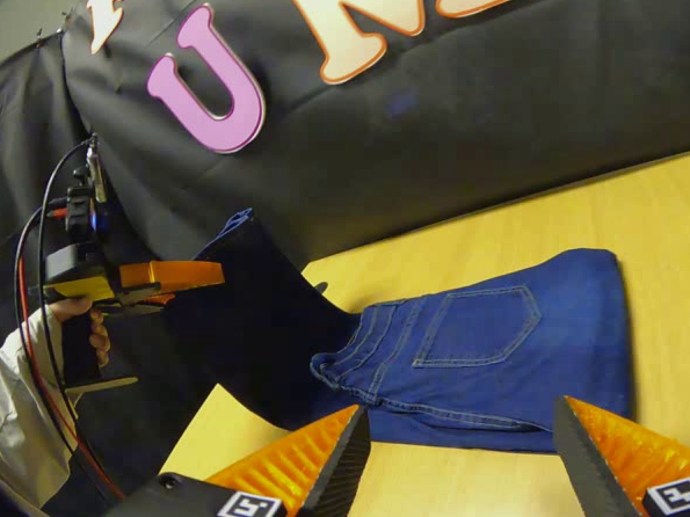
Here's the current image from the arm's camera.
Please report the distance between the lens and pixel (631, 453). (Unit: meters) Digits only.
0.072
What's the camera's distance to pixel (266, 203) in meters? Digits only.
0.803
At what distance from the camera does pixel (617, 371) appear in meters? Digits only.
0.206
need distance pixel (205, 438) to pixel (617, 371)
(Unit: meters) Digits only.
0.638
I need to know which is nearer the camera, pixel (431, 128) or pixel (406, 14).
pixel (406, 14)
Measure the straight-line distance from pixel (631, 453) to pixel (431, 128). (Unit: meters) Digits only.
0.555
